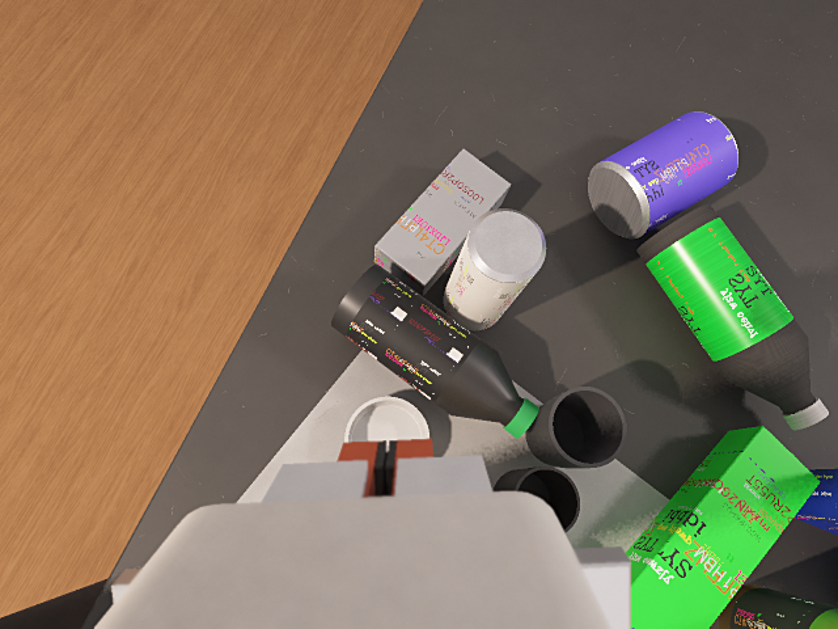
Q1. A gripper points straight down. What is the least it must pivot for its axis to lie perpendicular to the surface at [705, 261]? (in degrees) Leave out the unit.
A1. 27

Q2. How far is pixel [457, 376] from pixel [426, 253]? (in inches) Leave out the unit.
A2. 4.3

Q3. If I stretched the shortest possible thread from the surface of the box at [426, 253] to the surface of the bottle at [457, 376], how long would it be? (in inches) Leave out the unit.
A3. 0.3

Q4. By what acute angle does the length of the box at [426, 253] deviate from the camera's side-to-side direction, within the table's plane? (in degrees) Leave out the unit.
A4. 51

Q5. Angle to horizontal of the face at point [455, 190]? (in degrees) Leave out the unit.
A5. 0

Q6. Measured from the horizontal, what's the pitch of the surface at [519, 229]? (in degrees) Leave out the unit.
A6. 0

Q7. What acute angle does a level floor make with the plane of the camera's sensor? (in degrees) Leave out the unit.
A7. 17

